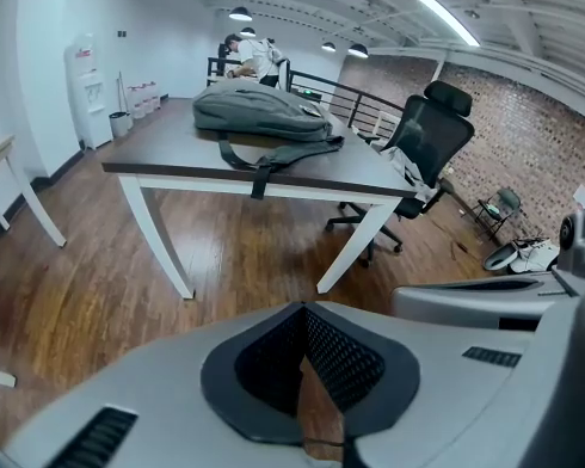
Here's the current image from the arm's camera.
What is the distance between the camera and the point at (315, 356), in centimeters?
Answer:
9.8 cm, roughly.
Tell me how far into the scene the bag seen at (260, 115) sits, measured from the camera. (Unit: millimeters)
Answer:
Looks like 418 mm.
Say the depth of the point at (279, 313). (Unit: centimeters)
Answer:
Depth: 10.0 cm.
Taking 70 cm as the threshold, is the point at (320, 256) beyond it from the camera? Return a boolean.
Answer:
true
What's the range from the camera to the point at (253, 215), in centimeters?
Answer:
Approximately 136.2 cm.
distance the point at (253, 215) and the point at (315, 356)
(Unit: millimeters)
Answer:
Estimated: 1320 mm.
